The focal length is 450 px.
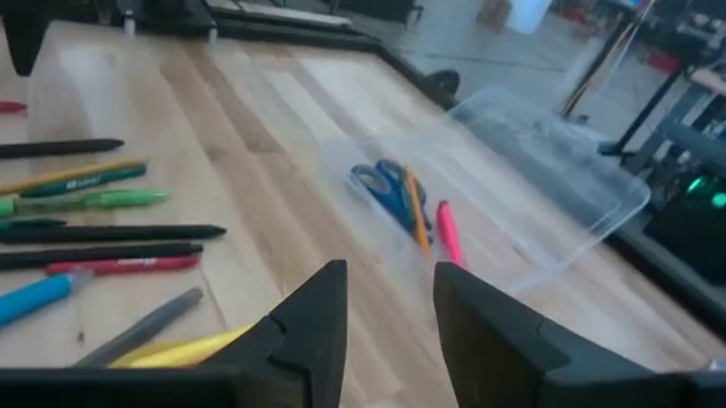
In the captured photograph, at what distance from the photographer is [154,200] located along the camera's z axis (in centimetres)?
33.6

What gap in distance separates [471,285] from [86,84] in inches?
18.74

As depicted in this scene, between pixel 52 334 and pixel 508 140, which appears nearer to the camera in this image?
pixel 52 334

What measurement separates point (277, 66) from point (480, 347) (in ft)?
1.981

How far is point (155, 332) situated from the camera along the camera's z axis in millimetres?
254

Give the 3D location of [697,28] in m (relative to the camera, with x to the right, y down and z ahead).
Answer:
(2.026, -1.067, 2.705)

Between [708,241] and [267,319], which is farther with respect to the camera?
[708,241]

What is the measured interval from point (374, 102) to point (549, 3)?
4245 millimetres

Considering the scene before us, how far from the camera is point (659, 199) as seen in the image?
2.648 metres

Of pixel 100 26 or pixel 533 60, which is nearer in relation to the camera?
pixel 100 26

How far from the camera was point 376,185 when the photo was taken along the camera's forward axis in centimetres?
44.2

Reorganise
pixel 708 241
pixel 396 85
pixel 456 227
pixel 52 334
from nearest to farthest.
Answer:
1. pixel 52 334
2. pixel 456 227
3. pixel 396 85
4. pixel 708 241

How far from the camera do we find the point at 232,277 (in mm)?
308

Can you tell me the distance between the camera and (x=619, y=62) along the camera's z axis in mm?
3287

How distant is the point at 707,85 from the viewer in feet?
8.466

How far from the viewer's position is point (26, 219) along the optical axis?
28.2cm

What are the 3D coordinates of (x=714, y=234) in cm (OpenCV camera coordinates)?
(183.7, 16.1, 235.4)

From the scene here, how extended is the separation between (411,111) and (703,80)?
9.147 ft

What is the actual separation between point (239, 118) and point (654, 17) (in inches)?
133.39

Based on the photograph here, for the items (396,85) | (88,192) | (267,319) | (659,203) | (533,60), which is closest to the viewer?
(267,319)

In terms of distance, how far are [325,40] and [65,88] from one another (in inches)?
17.03

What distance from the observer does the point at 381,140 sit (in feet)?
1.795

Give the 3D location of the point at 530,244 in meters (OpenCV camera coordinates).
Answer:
(0.177, 0.043, 0.474)
